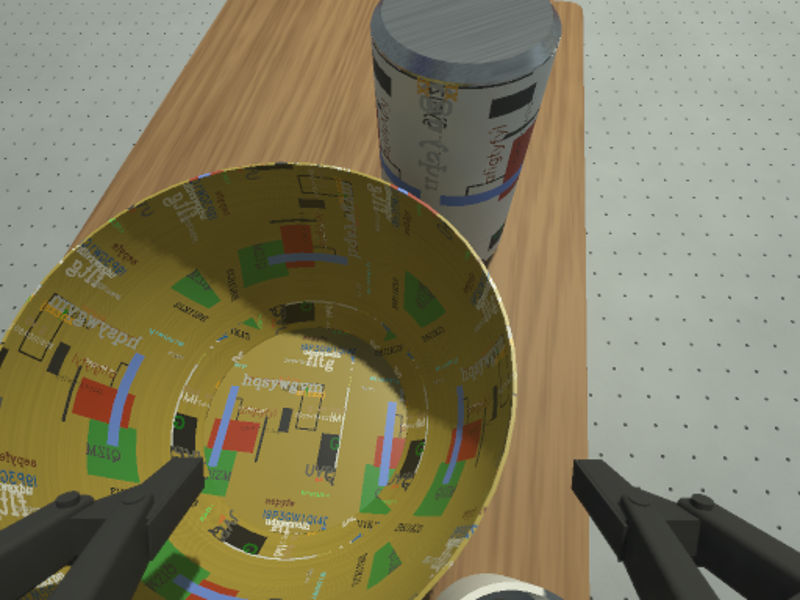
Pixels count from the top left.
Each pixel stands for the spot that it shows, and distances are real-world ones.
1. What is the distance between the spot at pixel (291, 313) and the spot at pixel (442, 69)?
roughly 13.1cm
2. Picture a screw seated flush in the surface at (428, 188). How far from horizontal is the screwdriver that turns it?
roughly 0 degrees
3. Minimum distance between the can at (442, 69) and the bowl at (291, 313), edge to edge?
roughly 1.8cm
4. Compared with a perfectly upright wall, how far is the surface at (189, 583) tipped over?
roughly 26 degrees
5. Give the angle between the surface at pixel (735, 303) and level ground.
roughly 0 degrees
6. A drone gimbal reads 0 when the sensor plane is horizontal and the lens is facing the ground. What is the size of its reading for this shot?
roughly 28 degrees
